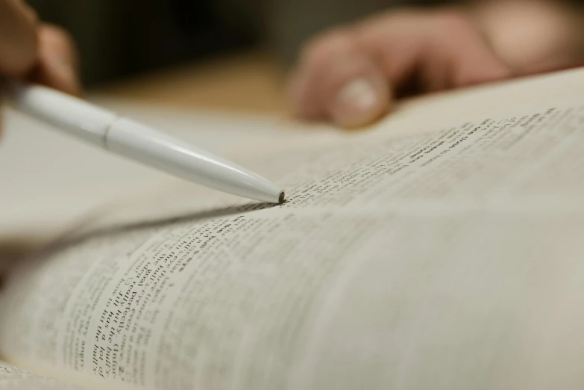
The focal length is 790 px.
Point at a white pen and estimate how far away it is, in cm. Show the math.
Position in the image: (142, 144)
Endpoints: (12, 88), (283, 200)
Size in the image = √((283 − 12)² + (200 − 88)²) = 293 px
Physical size ≈ 7.0 cm
Depth = focal length × physical size / size in the image = 790 × 7.0 / 293 = 18.9 cm
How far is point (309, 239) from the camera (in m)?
0.16
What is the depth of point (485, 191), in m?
0.16
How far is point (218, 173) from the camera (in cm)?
18.3
